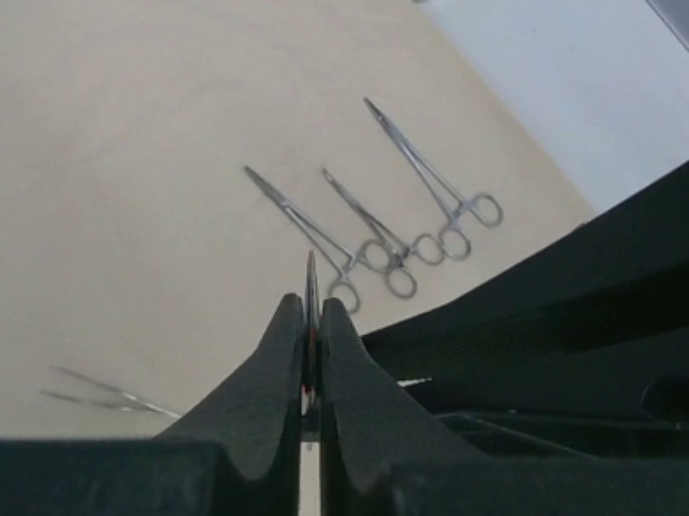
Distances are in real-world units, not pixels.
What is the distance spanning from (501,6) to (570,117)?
0.436 ft

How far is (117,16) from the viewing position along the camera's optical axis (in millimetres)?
524

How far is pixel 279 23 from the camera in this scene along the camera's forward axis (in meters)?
0.58

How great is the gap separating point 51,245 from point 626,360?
41.7 cm

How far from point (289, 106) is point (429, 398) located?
446mm

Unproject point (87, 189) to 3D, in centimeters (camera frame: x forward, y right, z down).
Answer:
(48.2, -18.4, -4.9)

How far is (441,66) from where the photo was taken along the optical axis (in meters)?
0.63

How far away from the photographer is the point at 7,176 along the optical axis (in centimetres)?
46.3

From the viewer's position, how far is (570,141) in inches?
26.43

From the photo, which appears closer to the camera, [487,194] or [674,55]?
[487,194]

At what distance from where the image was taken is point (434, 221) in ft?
1.92

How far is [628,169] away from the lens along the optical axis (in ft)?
2.27

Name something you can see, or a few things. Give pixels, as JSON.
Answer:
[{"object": "slim steel instrument", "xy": [311, 280]}]

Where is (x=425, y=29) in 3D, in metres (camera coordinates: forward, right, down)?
(0.635, 0.075, -0.214)

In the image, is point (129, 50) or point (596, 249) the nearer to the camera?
point (596, 249)

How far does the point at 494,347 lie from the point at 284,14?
49.7 centimetres

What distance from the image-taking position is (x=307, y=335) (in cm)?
12.1

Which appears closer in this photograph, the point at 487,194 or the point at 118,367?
the point at 118,367
